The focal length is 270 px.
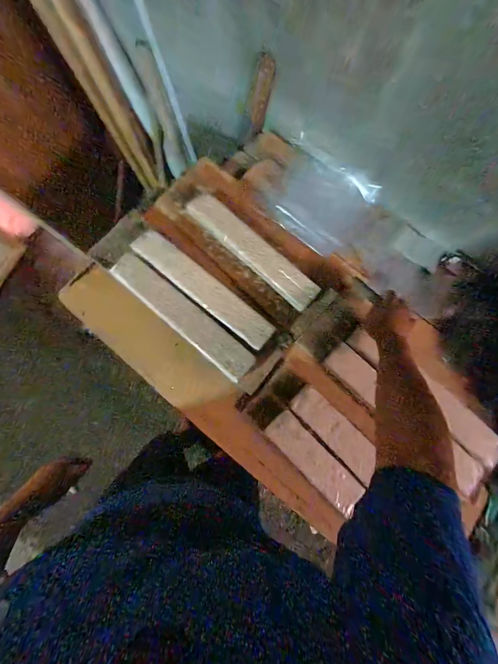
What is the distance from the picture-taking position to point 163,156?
1.155 meters

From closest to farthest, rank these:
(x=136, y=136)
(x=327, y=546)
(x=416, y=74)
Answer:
1. (x=327, y=546)
2. (x=416, y=74)
3. (x=136, y=136)

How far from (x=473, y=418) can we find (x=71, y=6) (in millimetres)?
1575

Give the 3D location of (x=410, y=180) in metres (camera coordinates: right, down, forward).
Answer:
(0.387, -0.362, 0.647)

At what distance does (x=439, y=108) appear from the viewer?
0.563 metres

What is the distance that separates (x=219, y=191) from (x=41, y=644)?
890 mm

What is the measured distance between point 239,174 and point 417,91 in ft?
1.400

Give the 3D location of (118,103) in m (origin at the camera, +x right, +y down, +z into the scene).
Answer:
(-0.507, -0.887, 1.046)

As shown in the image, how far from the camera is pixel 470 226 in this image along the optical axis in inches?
23.58

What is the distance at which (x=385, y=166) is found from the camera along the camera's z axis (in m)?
0.670

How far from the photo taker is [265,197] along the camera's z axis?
28.51 inches

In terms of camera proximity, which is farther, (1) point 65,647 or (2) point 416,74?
(2) point 416,74

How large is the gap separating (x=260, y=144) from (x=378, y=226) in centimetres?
41.2

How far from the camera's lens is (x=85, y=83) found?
98.6 centimetres

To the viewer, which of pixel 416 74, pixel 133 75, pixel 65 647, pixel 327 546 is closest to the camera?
pixel 65 647

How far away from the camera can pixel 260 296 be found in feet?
2.150

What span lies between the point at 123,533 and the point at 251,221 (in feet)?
2.353

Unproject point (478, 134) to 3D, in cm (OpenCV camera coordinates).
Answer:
(45.7, -39.4, 53.8)

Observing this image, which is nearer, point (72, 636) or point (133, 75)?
point (72, 636)

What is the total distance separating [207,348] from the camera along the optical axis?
22.77 inches

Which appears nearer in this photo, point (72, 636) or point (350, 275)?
point (72, 636)

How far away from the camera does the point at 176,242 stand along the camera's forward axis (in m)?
0.660

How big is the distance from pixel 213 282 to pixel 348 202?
0.440m
